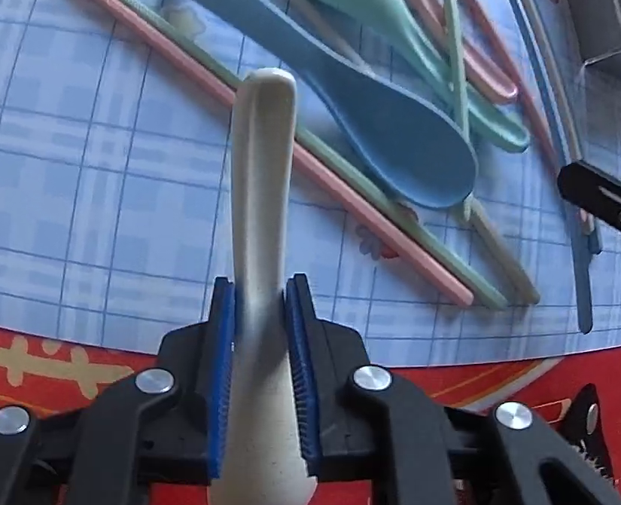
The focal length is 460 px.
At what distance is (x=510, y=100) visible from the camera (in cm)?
20.1

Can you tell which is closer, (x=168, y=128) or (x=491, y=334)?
(x=168, y=128)

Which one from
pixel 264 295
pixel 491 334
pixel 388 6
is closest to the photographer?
pixel 264 295

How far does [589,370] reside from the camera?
25.6cm

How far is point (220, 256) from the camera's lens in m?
0.17

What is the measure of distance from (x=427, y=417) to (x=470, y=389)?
0.535 feet

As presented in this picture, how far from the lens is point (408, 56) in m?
0.19

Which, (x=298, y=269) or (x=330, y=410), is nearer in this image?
(x=330, y=410)

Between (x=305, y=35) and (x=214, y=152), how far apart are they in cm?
5.5

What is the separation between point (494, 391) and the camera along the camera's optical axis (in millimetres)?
223

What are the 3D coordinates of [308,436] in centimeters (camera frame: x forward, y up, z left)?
(7.2, -3.0, 0.0)

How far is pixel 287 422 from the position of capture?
124 millimetres

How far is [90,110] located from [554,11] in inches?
11.05

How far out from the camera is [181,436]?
0.224 ft

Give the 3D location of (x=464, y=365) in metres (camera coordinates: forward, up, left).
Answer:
(0.213, -0.056, -0.075)

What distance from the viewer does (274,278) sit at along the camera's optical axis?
12.1 centimetres

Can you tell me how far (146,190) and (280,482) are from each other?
10.8cm

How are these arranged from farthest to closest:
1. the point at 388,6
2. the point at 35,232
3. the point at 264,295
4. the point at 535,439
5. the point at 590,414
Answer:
1. the point at 590,414
2. the point at 388,6
3. the point at 35,232
4. the point at 264,295
5. the point at 535,439

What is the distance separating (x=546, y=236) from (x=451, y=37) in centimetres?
11.8

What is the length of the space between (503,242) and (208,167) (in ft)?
0.47

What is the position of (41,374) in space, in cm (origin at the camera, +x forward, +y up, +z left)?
(14.5, -4.8, 9.5)

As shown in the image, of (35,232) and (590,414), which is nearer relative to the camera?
(35,232)

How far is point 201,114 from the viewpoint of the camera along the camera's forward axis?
0.537 ft
